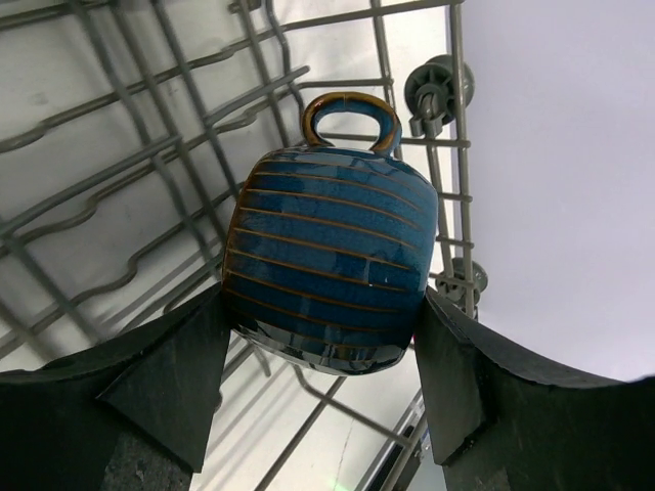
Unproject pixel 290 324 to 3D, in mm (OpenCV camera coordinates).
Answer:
(-13, 23, 116)

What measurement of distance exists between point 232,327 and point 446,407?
2.84 inches

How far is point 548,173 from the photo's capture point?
40.0 centimetres

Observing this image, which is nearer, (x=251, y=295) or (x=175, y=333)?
(x=175, y=333)

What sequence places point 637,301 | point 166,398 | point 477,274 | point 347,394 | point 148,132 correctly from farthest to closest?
1. point 637,301
2. point 347,394
3. point 477,274
4. point 148,132
5. point 166,398

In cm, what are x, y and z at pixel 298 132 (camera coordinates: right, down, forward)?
(-2.0, -6.1, 22.2)

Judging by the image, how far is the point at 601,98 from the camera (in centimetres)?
33.9

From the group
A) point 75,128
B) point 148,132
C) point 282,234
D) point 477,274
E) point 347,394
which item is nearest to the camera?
point 282,234

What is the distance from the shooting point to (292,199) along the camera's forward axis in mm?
119

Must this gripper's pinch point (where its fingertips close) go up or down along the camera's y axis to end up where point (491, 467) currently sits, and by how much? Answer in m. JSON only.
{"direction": "down", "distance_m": 0.023}

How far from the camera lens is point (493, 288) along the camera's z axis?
0.522 metres

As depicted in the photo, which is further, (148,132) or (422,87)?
(422,87)

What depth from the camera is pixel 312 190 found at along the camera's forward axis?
118 millimetres

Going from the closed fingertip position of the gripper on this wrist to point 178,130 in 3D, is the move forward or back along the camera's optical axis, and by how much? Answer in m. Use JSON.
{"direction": "forward", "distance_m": 0.019}

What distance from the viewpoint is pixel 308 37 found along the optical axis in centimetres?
21.6

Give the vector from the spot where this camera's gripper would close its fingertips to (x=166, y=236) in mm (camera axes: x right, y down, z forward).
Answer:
(-68, -21, 25)

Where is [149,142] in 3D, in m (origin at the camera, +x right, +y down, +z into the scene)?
(-0.074, -0.040, 0.160)

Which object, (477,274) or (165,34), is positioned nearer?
(165,34)

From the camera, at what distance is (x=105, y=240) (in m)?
0.155

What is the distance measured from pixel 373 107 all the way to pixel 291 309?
8.5 cm

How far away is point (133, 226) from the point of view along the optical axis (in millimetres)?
162

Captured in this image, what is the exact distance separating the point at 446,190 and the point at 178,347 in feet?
1.178

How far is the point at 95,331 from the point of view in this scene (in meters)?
0.157

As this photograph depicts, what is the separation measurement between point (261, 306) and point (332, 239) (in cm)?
2.9

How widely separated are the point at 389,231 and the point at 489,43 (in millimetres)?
333

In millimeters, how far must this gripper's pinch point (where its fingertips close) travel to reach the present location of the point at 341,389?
197

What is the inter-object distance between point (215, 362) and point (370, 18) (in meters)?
0.232
